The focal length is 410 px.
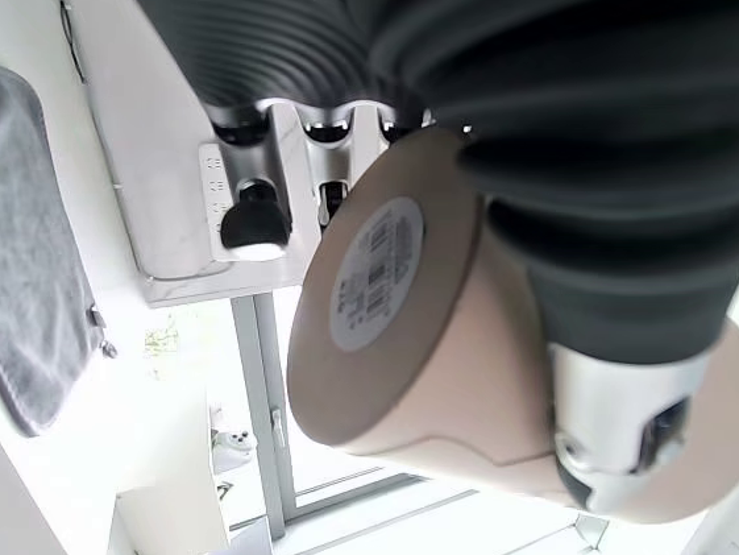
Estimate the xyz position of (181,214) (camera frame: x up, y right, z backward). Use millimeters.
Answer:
(115, -347, -787)

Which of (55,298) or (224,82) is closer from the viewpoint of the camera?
(224,82)

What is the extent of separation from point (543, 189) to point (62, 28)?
77.2 cm

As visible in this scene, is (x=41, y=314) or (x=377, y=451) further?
(x=41, y=314)

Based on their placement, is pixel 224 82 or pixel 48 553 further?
pixel 48 553

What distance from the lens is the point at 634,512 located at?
4.08 inches

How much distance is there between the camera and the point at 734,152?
0.142ft

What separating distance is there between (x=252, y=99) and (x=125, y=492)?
0.702 m

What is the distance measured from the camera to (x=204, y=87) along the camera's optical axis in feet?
0.304

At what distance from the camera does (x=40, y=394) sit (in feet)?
1.165

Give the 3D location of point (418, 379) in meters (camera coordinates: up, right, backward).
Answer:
(-0.020, 0.009, -0.077)

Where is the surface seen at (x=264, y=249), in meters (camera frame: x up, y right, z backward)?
(0.008, -0.030, -0.119)

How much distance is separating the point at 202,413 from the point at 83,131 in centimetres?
48.3

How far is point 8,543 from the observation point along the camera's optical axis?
0.322 meters

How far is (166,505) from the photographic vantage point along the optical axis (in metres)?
0.632

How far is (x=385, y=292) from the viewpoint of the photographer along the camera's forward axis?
0.096 metres

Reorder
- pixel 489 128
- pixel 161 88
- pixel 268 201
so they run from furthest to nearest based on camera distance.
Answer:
1. pixel 161 88
2. pixel 268 201
3. pixel 489 128

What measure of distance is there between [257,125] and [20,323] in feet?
1.154

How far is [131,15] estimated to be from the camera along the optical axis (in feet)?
2.181

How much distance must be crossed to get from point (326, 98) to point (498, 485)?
0.097 m

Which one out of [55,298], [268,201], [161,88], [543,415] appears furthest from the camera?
[161,88]

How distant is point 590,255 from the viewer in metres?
0.055

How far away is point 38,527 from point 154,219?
21.95 inches
